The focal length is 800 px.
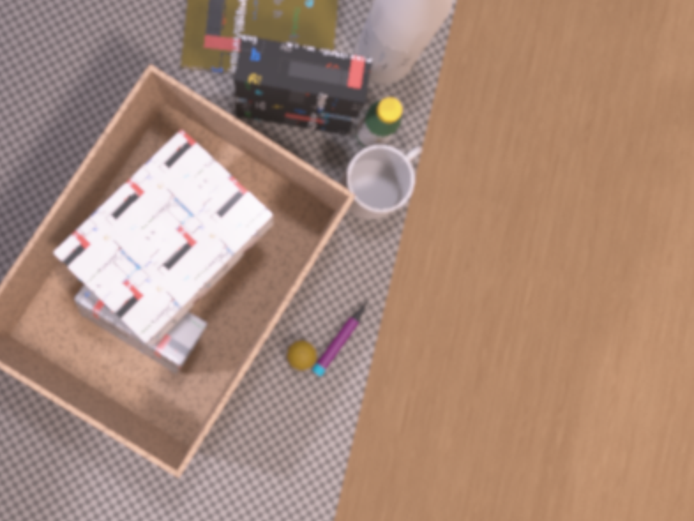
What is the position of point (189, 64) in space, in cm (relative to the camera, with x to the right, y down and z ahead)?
(-22.5, -28.1, 113.1)

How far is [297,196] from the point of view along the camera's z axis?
115.1 cm

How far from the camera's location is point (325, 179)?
3.245 ft

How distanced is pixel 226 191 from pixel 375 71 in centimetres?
30.3

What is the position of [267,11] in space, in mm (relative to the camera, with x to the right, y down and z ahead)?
(-115, -362, 1148)

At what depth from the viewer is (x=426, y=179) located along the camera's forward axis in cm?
193.3

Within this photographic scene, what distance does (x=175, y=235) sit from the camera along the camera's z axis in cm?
96.7

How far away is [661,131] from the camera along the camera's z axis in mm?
2013

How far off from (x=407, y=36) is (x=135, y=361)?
1.877 ft

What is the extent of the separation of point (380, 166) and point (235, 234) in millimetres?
287

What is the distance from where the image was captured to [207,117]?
1.047m

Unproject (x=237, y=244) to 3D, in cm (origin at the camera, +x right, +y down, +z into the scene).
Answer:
(-13.4, -2.0, 97.2)

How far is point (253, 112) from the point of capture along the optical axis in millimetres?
1104

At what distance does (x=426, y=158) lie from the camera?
193.6 cm

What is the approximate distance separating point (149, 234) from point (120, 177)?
197mm

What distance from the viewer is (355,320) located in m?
1.140
